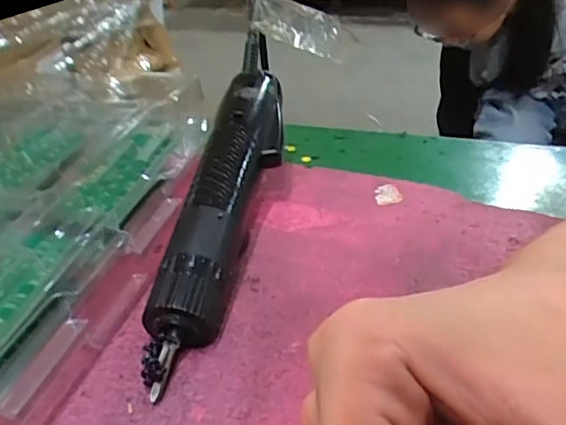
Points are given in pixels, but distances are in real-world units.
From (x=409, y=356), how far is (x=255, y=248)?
195 mm

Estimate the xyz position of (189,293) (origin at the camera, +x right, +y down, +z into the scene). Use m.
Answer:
(-0.041, 0.036, 0.252)

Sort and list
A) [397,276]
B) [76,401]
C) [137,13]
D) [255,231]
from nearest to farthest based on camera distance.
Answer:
[76,401] < [397,276] < [255,231] < [137,13]

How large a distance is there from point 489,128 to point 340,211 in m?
0.84

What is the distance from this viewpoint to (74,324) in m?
0.25

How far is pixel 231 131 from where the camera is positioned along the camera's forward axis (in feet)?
1.07

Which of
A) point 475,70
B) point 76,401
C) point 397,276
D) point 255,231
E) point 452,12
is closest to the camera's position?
point 76,401

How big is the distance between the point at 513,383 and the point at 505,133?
105.9cm

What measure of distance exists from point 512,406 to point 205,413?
0.14 m

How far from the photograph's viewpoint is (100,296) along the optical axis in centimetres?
28.2

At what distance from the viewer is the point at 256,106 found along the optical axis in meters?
0.34

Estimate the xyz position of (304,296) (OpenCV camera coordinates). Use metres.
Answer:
(0.011, 0.041, 0.278)

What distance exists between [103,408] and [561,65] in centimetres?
107.7

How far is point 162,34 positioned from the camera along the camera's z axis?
173.3 cm

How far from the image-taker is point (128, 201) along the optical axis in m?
0.33

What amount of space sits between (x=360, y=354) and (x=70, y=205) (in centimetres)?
24.3

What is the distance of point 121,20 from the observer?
1.55 m

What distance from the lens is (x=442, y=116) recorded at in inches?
46.48

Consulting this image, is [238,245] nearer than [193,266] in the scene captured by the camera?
No

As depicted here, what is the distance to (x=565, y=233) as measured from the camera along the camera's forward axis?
188 mm

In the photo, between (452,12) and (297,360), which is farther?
(452,12)

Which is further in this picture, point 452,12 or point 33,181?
point 452,12

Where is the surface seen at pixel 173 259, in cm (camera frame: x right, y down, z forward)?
(-5.0, 2.2, 26.2)
